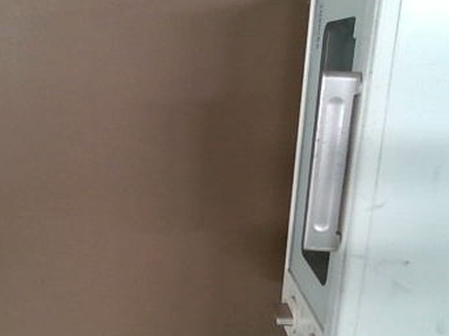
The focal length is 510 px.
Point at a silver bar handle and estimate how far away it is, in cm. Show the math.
Pixel: (339, 86)
Edges: (320, 251), (341, 71)
Size in pixels = √((341 − 320)² + (251 − 71)²) = 181 px
True size ≈ 13.4 cm
Distance = focal length × true size ÷ size in pixels = 510 × 13.4 ÷ 181 = 37.8 cm
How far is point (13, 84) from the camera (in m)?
0.536
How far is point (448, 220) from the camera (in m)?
0.362
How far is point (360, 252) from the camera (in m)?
0.370
